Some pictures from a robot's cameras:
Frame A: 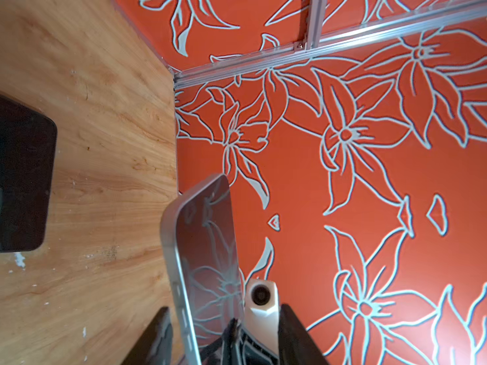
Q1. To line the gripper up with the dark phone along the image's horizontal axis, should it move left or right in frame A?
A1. left

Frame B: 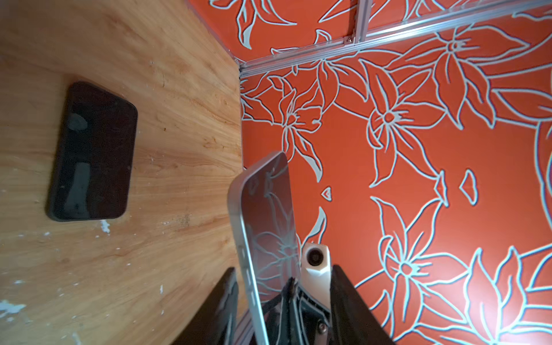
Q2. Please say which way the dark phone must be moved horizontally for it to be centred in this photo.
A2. right

